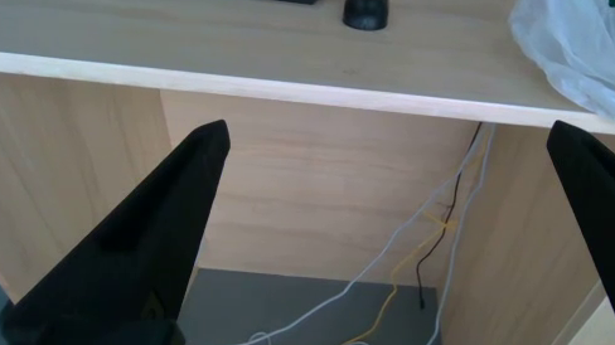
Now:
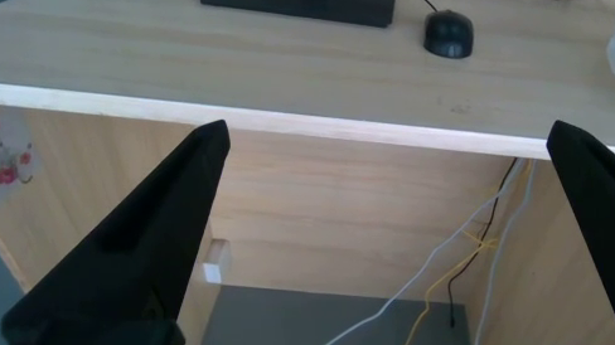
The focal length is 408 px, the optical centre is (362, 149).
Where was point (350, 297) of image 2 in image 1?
[322, 280]
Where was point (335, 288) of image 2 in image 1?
[308, 272]
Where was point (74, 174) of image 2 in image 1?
[28, 144]
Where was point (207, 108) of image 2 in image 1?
[120, 69]
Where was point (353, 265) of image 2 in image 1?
[324, 247]
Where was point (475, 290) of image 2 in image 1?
[442, 272]
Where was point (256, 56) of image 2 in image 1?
[176, 26]
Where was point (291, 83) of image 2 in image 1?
[202, 49]
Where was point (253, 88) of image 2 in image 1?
[166, 53]
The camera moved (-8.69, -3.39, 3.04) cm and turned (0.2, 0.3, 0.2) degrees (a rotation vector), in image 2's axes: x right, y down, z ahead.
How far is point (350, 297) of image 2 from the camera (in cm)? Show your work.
In image 1: (322, 280)
Lens distortion: small
Corrected for the turn = (322, 280) rotated by (-0.2, -0.3, -0.2) degrees = (320, 282)
Shift in x = 320 − 350 = -30 px
Pixels from centre = 320 − 362 = -42 px
Depth = (focal length × move right − pixels from centre × move ahead) / shift = (408 × (-8.69) − (-42) × 3.04) / (-30) = (-3545.52 − (-127.68)) / (-30) = -3417.84 / (-30) = 113.9 cm
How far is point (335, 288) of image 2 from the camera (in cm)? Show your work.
In image 1: (308, 272)
Lens distortion: small
Corrected for the turn = (308, 272) rotated by (-0.2, -0.3, -0.2) degrees = (306, 274)
Shift in x = 306 − 335 = -29 px
Pixels from centre = 306 − 362 = -56 px
Depth = (focal length × move right − pixels from centre × move ahead) / shift = (408 × (-8.69) − (-56) × 3.04) / (-29) = (-3545.52 − (-170.24)) / (-29) = -3375.28 / (-29) = 116.4 cm
